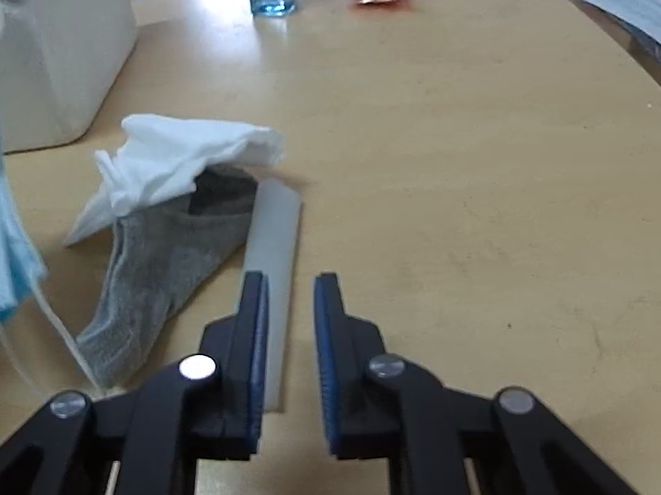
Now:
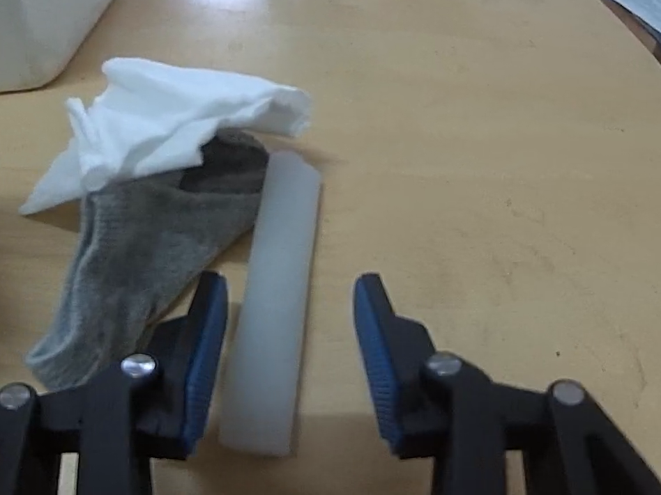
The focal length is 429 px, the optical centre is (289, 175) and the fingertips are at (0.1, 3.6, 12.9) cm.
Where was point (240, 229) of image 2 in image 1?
[236, 242]
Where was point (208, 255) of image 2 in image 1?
[212, 263]
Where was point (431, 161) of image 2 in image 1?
[400, 177]
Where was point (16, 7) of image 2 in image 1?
[44, 78]
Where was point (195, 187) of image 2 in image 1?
[200, 212]
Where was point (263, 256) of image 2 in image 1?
[255, 264]
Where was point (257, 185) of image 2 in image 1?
[249, 207]
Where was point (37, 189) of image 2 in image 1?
[76, 225]
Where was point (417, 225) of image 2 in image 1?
[386, 234]
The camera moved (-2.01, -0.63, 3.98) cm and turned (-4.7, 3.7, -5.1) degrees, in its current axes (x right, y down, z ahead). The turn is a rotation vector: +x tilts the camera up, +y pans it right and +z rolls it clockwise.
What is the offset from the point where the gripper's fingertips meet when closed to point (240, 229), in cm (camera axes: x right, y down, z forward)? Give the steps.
In image 1: (236, 242)
Lens distortion: small
Without the rotation = (236, 242) rotated by (4.7, -3.7, 5.1) degrees = (204, 201)
Disparity in x = 204 - 240 = -36 px
Pixels from centre = 204 - 289 = -85 px
Depth = (focal length * move right - pixels from centre * move ahead) / disparity = (429 * (-2.01) - (-85) * 3.98) / (-36) = (-862.29 - (-338.3)) / (-36) = -523.99 / (-36) = 14.6 cm
Right of the camera = (x - centre x) * depth / focal length = (240 - 289) * 14.6 / 429 = -1.7 cm
Down from the camera = (y - centre y) * depth / focal length = (229 - 175) * 14.6 / 429 = 1.8 cm
Offset = (right, down, depth) - fingertips = (-1.7, 1.8, 14.6) - (0.1, 3.6, 12.9) = (-1.8, -1.8, 1.7) cm
If I closed now, would that point be between the fingertips? no
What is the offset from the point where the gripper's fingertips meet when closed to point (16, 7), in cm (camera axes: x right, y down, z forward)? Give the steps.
In image 1: (44, 78)
Lens distortion: too large to triangulate
Depth by eye: about 17.5 cm
Right of the camera: about -14.0 cm
Down from the camera: about -8.7 cm
Offset = (right, down, depth) - fingertips = (-14.0, -8.7, 17.5) - (0.1, 3.6, 12.9) = (-14.1, -12.3, 4.6) cm
If I closed now, would that point be between the fingertips? no
